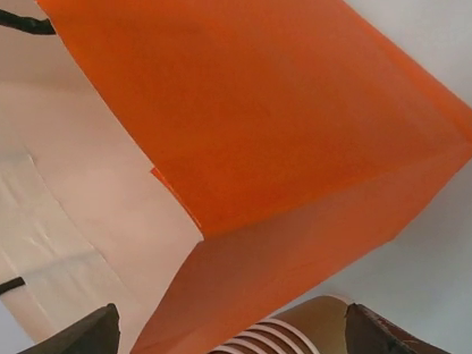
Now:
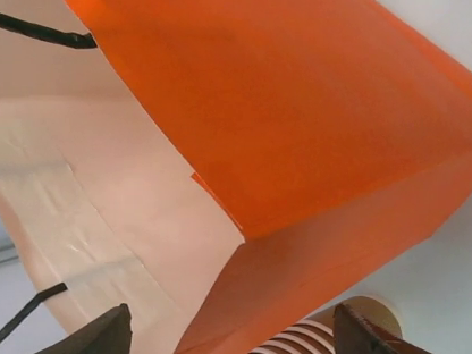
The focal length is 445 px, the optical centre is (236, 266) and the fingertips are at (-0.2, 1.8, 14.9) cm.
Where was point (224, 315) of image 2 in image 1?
[184, 313]
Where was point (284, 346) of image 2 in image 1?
[248, 344]
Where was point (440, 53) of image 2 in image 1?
[407, 59]
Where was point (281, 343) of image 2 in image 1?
[245, 341]
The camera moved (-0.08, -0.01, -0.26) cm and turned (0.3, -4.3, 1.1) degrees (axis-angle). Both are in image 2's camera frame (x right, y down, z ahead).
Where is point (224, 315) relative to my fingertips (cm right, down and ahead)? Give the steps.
Same point in image 1: (184, 313)
Lens distortion: small
With the camera's turn undone = (184, 313) rotated by (-0.3, 4.3, -1.1) degrees = (219, 316)
Disparity in x = 219 − 224 = -5 px, too small to triangulate
Estimated depth ≈ 14.8 cm
Right of the camera = (x − centre x) × depth / focal length = (224 − 236) × 14.8 / 445 = -0.4 cm
Down from the camera = (y − centre y) × depth / focal length = (315 − 266) × 14.8 / 445 = 1.6 cm
From the fingertips = (right, down, depth) − fingertips = (-0.4, 1.6, 14.8) − (-0.2, 1.8, 14.9) = (-0.2, -0.2, -0.1) cm
Would the fingertips close on that exact spot? yes
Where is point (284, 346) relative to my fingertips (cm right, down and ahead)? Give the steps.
Same point in image 1: (248, 344)
Lens distortion: small
With the camera's turn undone = (248, 344) rotated by (-0.3, 4.3, -1.1) degrees = (283, 346)
Disparity in x = 283 − 284 = -1 px, too small to triangulate
Estimated depth ≈ 31.3 cm
Right of the camera = (x − centre x) × depth / focal length = (284 − 236) × 31.3 / 445 = 3.4 cm
Down from the camera = (y − centre y) × depth / focal length = (346 − 266) × 31.3 / 445 = 5.6 cm
From the fingertips = (right, down, depth) − fingertips = (3.4, 5.6, 31.3) − (-0.2, 1.8, 14.9) = (3.6, 3.8, 16.4) cm
Would the fingertips close on that exact spot? no
